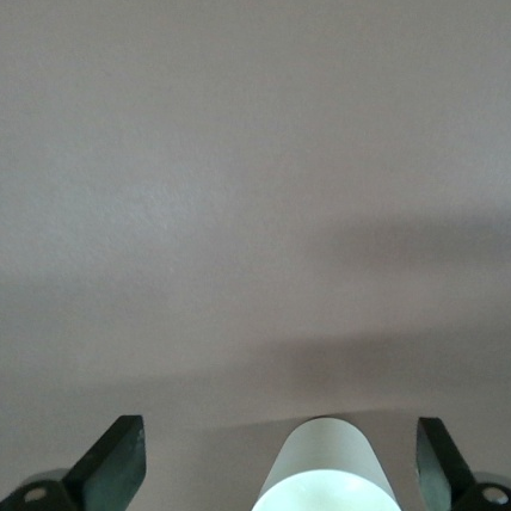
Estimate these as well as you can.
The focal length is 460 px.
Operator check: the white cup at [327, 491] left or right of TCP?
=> right
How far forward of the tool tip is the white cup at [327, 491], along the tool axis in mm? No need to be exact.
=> 122 millimetres
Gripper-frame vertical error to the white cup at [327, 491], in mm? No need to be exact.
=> down: 91 millimetres
